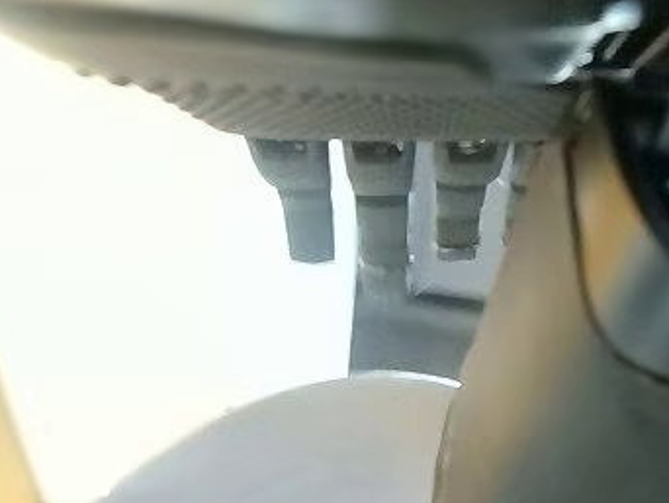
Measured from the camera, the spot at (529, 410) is 3 in away.
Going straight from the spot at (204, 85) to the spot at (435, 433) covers 4 in.
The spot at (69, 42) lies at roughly 3 in from the camera.
